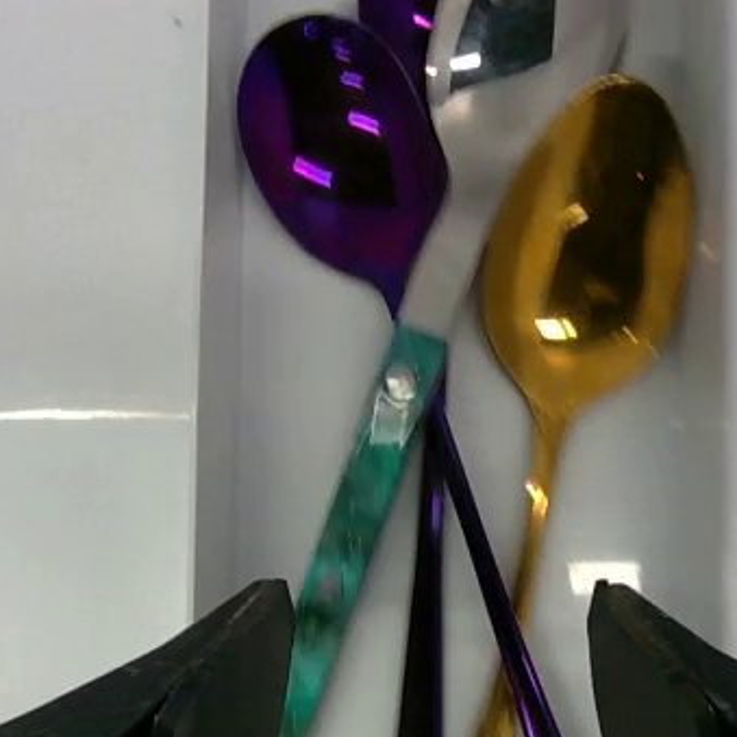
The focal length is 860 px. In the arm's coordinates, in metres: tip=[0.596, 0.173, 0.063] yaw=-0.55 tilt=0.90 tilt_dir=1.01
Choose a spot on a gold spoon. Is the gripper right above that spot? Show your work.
Gold spoon: pixel (592, 214)
Spot straight below the gripper: (437, 583)
Error right in the picture ~ 0.033 m
Error up in the picture ~ 0.075 m
Picture right, in the arm's axes = (cos(yaw), sin(yaw)) = (cos(-0.55), sin(-0.55)) = (0.853, -0.523)
Picture up, in the arm's axes = (-sin(yaw), cos(yaw)) = (0.523, 0.853)
Move = error right * picture right + error up * picture up = 0.033 * (0.853, -0.523) + 0.075 * (0.523, 0.853) = (0.067, 0.047) m
New position = tip + move = (0.596, 0.173) + (0.067, 0.047) = (0.663, 0.220) m
Length of the move = sqrt(0.067**2 + 0.047**2) = 0.082 m
Lined up (within 0.02 m)? 0.082 >= 0.02, so no
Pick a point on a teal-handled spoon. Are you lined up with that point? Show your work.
Teal-handled spoon: pixel (364, 507)
Spot straight below the gripper: (437, 583)
Error right in the picture ~ -0.015 m
Error up in the picture ~ 0.017 m
Picture right, in the arm's axes = (cos(yaw), sin(yaw)) = (cos(-0.55), sin(-0.55)) = (0.853, -0.523)
Picture up, in the arm's axes = (-sin(yaw), cos(yaw)) = (0.523, 0.853)
Move = error right * picture right + error up * picture up = -0.015 * (0.853, -0.523) + 0.017 * (0.523, 0.853) = (-0.004, 0.022) m
New position = tip + move = (0.596, 0.173) + (-0.004, 0.022) = (0.592, 0.195) m
Length of the move = sqrt((-0.004)**2 + 0.022**2) = 0.022 m
Lined up (within 0.02 m)? 0.022 >= 0.02, so no
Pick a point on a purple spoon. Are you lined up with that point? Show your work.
Purple spoon: pixel (340, 151)
Spot straight below the gripper: (437, 583)
Error right in the picture ~ -0.019 m
Error up in the picture ~ 0.090 m
Picture right, in the arm's axes = (cos(yaw), sin(yaw)) = (cos(-0.55), sin(-0.55)) = (0.853, -0.523)
Picture up, in the arm's axes = (-sin(yaw), cos(yaw)) = (0.523, 0.853)
Move = error right * picture right + error up * picture up = -0.019 * (0.853, -0.523) + 0.090 * (0.523, 0.853) = (0.031, 0.087) m
New position = tip + move = (0.596, 0.173) + (0.031, 0.087) = (0.627, 0.260) m
Length of the move = sqrt(0.031**2 + 0.087**2) = 0.092 m
Lined up (within 0.02 m)? 0.092 >= 0.02, so no
